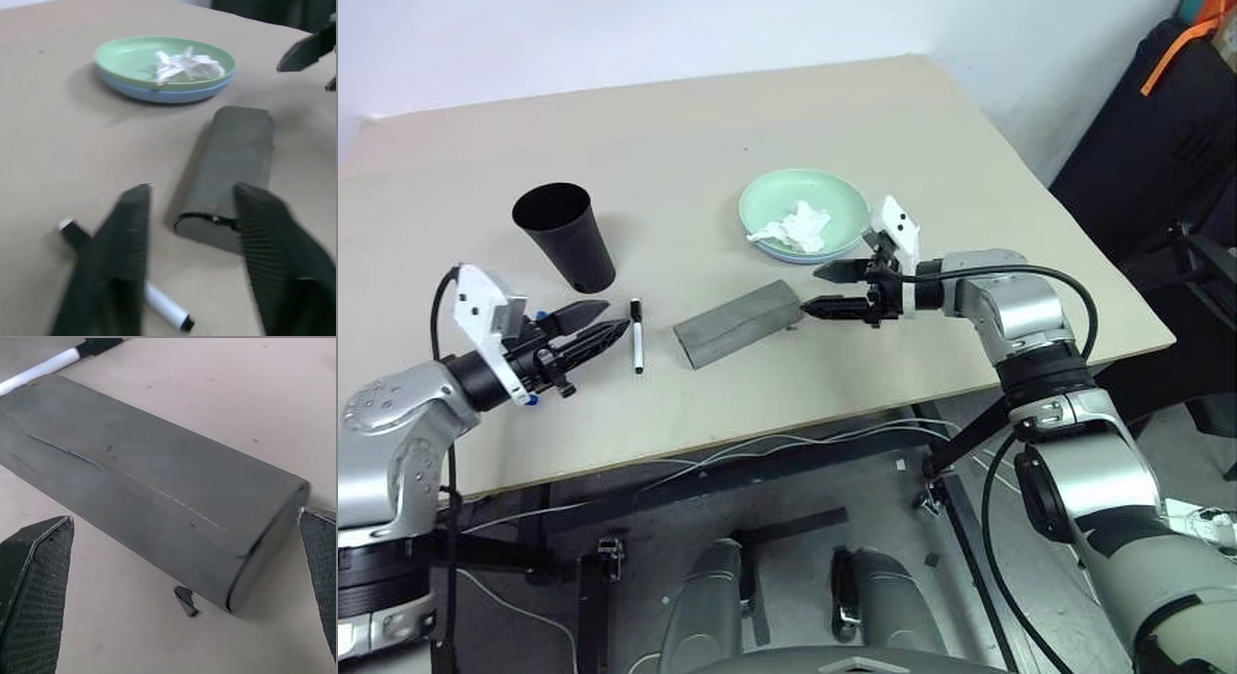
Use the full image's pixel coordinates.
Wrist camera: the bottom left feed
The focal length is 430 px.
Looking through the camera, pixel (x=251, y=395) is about 24cm away.
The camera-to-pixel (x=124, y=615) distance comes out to 17cm.
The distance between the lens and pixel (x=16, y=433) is 21cm.
